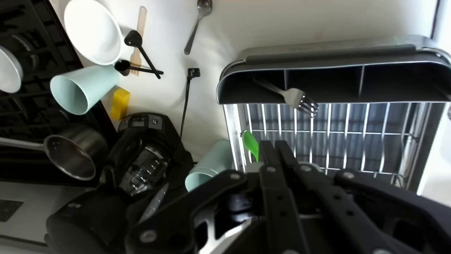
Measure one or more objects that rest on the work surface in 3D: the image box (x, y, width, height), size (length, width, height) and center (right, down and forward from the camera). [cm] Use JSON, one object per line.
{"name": "yellow sponge", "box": [110, 88, 20, 33], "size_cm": [8.0, 3.3, 2.8], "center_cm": [-26.5, -5.8, 65.9]}

